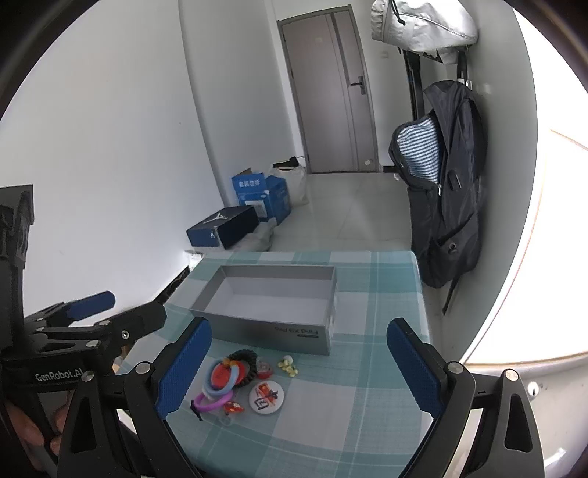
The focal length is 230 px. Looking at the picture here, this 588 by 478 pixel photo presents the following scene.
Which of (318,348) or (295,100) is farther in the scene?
(295,100)

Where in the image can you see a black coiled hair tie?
[243, 356]

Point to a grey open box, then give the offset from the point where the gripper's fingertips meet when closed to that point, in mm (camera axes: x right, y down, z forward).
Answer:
(271, 330), offset (-33, 48, 114)

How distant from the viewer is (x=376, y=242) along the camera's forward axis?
46.16 inches

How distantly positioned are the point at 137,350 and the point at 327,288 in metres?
0.333

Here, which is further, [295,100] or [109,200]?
[295,100]

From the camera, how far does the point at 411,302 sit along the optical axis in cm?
28.4

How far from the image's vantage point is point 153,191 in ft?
2.998

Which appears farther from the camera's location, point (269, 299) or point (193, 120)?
point (193, 120)

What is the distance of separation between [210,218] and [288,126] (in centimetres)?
157.2

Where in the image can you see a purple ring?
(210, 403)

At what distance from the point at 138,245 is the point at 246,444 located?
40.45 inches

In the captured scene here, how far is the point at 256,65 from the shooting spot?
4.908 feet

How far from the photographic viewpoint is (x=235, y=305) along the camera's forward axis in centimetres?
34.6

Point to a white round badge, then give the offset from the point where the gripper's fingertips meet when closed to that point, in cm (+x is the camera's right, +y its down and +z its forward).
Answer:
(265, 396), offset (-4.0, 11.9, 8.2)

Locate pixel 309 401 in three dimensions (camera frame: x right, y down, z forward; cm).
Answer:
(1.0, 15.6, 20.5)

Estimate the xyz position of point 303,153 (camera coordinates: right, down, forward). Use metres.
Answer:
(0.032, -1.166, 2.414)

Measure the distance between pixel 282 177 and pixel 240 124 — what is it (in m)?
0.548

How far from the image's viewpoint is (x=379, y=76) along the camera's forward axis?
161.8cm

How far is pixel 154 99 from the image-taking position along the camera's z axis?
2.537 ft

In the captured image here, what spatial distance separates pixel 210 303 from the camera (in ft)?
1.020

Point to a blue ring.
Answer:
(233,378)
